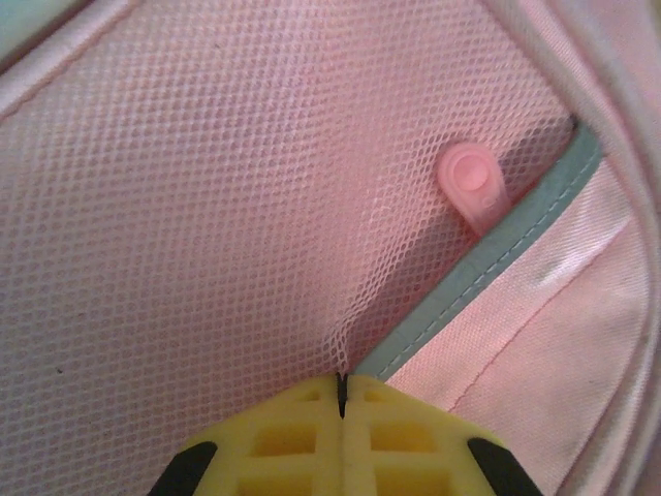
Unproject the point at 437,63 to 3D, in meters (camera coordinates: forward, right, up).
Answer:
(0.098, 0.025, 0.045)

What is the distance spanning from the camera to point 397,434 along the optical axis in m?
0.07

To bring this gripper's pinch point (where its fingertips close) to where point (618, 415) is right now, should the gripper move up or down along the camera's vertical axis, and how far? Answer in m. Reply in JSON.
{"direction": "down", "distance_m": 0.018}

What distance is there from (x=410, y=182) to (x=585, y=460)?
10.3 centimetres

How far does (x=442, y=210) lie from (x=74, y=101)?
0.279 ft

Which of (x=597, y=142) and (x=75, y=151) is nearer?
(x=75, y=151)

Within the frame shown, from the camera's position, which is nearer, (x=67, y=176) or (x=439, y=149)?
(x=67, y=176)

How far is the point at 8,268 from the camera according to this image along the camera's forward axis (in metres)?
0.08

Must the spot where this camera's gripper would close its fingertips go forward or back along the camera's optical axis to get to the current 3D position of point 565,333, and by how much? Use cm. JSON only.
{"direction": "forward", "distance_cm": 2.6}

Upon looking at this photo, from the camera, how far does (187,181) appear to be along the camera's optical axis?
0.09 metres

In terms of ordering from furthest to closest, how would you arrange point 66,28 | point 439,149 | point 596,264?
point 596,264
point 439,149
point 66,28

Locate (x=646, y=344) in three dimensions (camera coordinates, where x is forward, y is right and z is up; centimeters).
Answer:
(12.5, 9.8, -3.0)

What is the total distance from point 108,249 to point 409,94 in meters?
0.08

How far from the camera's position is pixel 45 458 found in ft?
0.27

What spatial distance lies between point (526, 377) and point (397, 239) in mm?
60

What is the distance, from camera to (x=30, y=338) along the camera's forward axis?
0.08 metres

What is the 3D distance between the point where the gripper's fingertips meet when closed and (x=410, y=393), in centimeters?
2.1

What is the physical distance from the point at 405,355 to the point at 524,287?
4.0 centimetres

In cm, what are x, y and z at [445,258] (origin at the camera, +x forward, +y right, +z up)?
(10.4, 2.9, -0.3)

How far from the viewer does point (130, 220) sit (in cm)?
8.3

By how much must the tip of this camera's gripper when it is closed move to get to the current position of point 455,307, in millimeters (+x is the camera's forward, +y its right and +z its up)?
(7, 29, 20)

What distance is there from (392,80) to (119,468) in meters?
0.11

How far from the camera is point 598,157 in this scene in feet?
0.37

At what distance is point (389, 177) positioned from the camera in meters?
0.10

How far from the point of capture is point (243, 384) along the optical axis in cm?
9.3

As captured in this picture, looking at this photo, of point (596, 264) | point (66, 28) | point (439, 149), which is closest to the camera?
point (66, 28)
